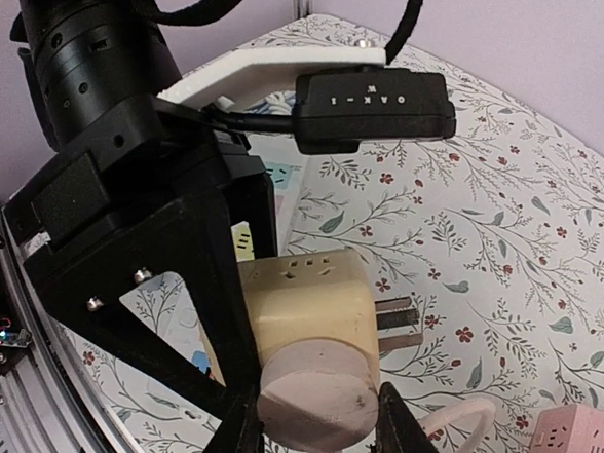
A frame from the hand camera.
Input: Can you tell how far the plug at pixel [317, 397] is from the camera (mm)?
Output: about 85 mm
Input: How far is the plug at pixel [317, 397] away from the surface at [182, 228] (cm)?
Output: about 5.5 cm
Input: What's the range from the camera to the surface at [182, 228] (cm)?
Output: about 8.0 cm
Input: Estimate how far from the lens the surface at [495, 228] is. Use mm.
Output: about 357 mm
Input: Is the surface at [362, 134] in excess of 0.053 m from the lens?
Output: yes
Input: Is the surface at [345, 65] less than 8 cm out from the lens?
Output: no
